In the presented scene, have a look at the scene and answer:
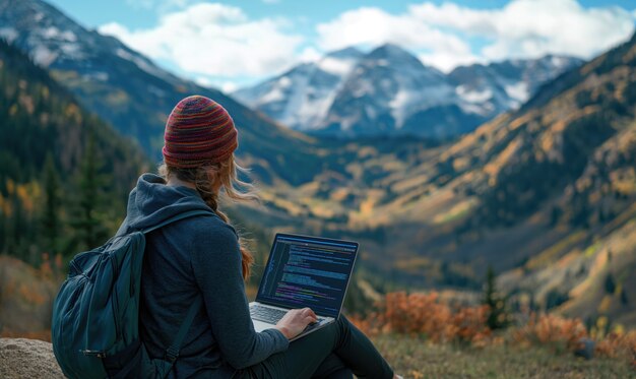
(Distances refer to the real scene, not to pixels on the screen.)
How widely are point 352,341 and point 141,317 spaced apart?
6.19 feet

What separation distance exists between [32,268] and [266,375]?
1384 inches

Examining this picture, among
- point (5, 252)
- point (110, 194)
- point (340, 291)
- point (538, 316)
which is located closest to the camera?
point (340, 291)

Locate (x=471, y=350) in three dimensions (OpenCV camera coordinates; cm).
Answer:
(262, 274, 1032)

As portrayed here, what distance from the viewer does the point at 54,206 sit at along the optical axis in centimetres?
4812

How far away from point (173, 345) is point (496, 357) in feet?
23.5

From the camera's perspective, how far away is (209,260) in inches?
138

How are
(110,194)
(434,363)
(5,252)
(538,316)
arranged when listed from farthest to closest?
(110,194), (5,252), (538,316), (434,363)

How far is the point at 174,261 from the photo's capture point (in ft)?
11.8

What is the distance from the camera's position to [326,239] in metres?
4.77

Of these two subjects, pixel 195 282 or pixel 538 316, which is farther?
pixel 538 316

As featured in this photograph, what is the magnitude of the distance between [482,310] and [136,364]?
9492 mm

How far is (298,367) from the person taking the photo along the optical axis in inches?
175

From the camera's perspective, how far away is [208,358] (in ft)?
12.4

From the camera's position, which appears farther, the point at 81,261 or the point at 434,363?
the point at 434,363

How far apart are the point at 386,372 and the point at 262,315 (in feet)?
4.16

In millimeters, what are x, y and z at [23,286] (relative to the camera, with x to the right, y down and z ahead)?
(-10949, 3593, 22547)

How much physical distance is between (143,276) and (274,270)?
1.50 meters

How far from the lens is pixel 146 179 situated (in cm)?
404

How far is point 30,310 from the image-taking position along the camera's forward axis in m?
16.3

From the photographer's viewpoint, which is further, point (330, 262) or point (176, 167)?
point (330, 262)

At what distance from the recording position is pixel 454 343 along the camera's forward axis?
10625 mm

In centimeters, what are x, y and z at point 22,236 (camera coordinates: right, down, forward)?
(-2855, 452, 5859)
